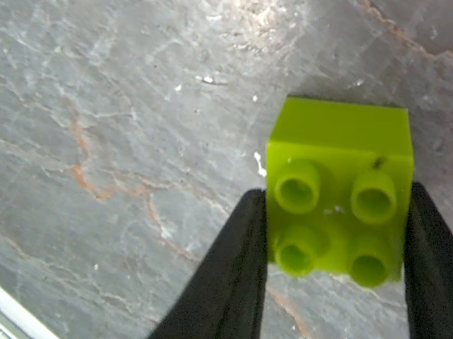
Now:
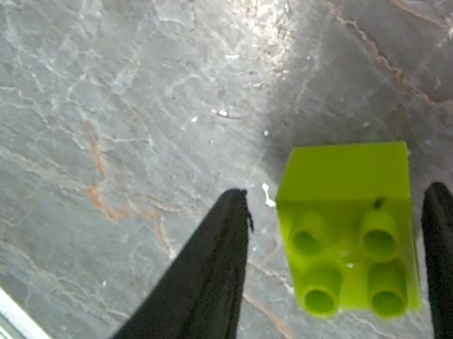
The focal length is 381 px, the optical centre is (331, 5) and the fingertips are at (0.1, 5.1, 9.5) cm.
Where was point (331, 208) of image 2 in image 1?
[324, 161]
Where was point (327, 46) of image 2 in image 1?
[314, 0]
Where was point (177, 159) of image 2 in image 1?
[163, 131]
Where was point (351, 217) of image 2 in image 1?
[346, 174]
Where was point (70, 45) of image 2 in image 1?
[42, 15]
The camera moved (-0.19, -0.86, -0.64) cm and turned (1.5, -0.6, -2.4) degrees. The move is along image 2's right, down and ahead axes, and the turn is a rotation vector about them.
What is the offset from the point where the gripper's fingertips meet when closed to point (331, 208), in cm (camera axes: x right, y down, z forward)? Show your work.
In image 1: (324, 161)
Lens distortion: small, but non-square pixels can throw off triangulation
Depth: about 8.4 cm
Right of the camera: about 0.0 cm
Down from the camera: about 4.2 cm
From the fingertips = (right, down, depth) - fingertips = (0.0, 4.2, 8.4) - (0.1, 5.1, 9.5) = (-0.1, -0.9, -1.1) cm
Would the fingertips close on that exact spot? maybe
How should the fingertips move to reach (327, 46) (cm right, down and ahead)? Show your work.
In image 1: (314, 0)
Lens distortion: small, but non-square pixels can throw off triangulation
Depth: about 9.7 cm
Right of the camera = (x - centre x) * depth / focal length = (327 - 331) * 9.7 / 381 = -0.1 cm
Down from the camera = (y - centre y) * depth / focal length = (46 - 5) * 9.7 / 381 = 1.0 cm
From the fingertips = (right, down, depth) - fingertips = (-0.1, 1.0, 9.7) - (0.1, 5.1, 9.5) = (-0.2, -4.1, 0.2) cm
Would the fingertips close on that exact spot? no
